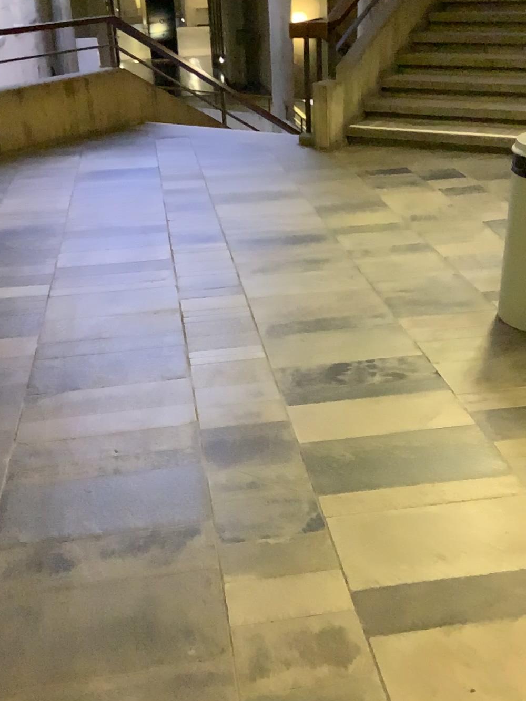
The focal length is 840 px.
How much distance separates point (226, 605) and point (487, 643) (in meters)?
0.61

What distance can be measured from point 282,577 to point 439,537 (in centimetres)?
44

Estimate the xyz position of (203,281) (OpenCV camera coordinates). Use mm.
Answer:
(-287, -333, 4050)

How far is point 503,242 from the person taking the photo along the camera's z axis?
339cm

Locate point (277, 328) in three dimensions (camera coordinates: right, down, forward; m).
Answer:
(0.06, -0.09, 3.50)

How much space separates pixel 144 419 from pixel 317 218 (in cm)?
236

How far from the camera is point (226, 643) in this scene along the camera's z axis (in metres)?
1.88

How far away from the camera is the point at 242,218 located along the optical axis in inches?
194

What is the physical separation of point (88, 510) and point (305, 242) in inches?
97.5

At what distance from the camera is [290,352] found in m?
3.28

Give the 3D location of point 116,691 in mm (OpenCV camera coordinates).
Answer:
(-313, 729, 1776)

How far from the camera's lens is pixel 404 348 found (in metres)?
3.27

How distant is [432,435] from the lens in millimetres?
2664

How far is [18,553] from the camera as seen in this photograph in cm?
223

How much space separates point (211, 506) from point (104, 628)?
523 millimetres

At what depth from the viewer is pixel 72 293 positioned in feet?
13.1

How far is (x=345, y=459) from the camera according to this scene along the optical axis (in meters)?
2.56
